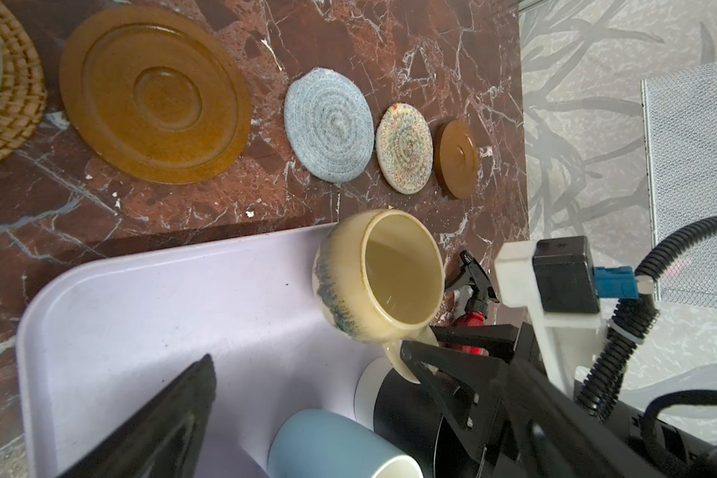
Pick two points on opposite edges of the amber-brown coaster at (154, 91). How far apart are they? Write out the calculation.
Actual size: about 10.7 cm
Edges: (95, 151), (215, 40)
Size in pixels = sqrt((215 - 95)^2 + (151 - 40)^2) = 163 px
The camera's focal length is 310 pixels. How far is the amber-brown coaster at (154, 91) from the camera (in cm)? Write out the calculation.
Depth = focal length * actual size / size in pixels = 310 * 10.7 / 163 = 20.3 cm
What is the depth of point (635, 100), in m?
0.605
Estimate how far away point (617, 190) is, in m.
0.626
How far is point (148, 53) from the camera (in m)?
0.202
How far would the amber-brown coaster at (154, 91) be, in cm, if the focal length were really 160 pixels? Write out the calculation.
Depth = focal length * actual size / size in pixels = 160 * 10.7 / 163 = 10.5 cm
